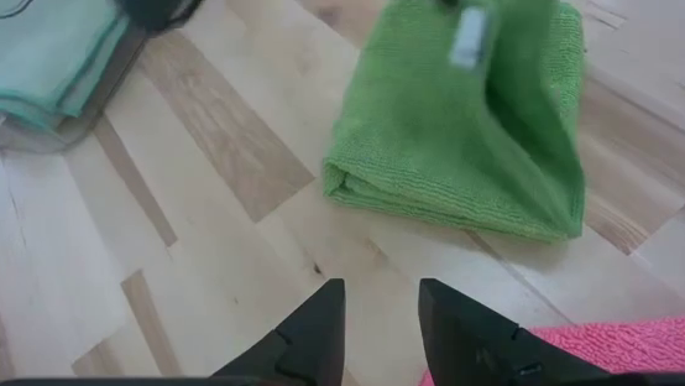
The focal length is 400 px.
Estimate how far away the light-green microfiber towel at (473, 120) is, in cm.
21.8
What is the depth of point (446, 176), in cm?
19.8
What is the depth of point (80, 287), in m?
0.246
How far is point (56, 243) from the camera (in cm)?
26.7
